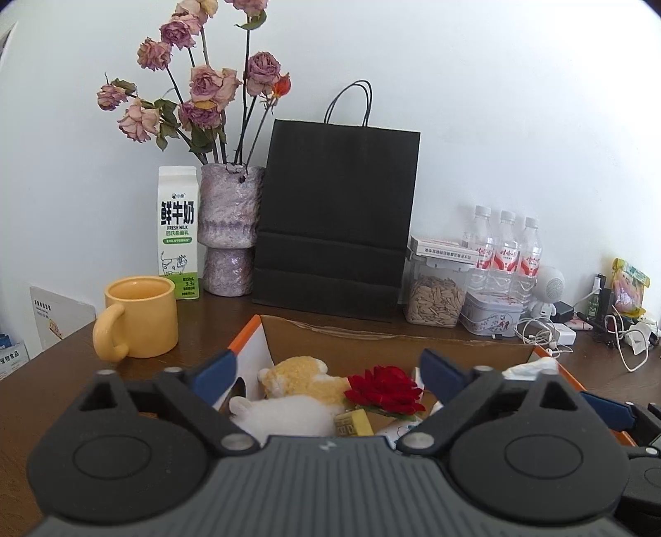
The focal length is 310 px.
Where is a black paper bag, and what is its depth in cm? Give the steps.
Pixel: (335, 215)
Edges: (263, 187), (411, 205)
Size in the image = √((411 − 263)² + (205 − 187)²) = 149 px
Physical size ≈ 24.9 cm
Distance from the camera = focal length × physical size ÷ size in the image = 310 × 24.9 ÷ 149 = 51.8 cm
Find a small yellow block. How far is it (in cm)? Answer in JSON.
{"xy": [353, 424], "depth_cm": 17.9}
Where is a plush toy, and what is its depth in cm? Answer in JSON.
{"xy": [302, 374], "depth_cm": 25.2}
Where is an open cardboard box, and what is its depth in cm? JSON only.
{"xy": [372, 345], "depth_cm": 31.4}
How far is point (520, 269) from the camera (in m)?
0.553
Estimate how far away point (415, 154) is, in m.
0.458
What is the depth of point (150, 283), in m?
0.366
